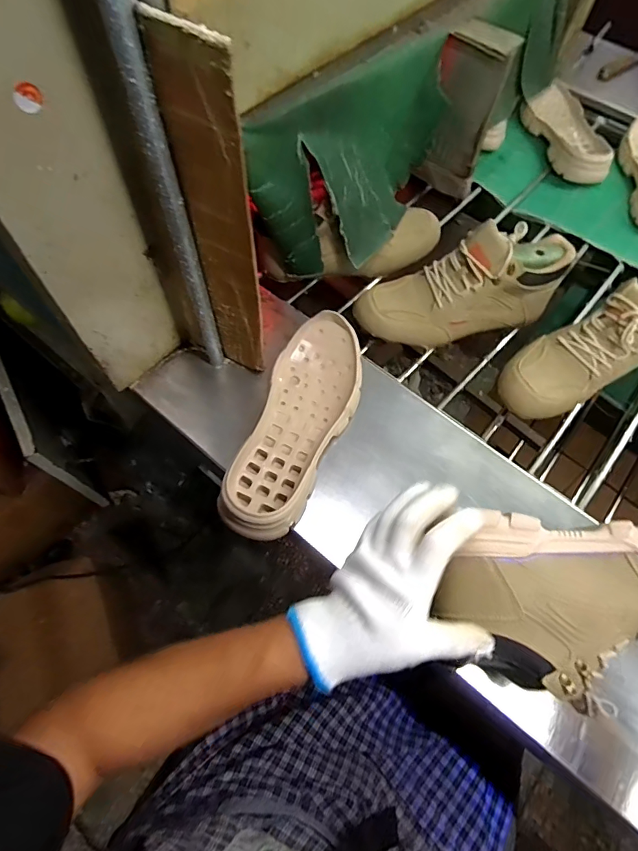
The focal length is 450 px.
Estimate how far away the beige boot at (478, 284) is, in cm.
61.9
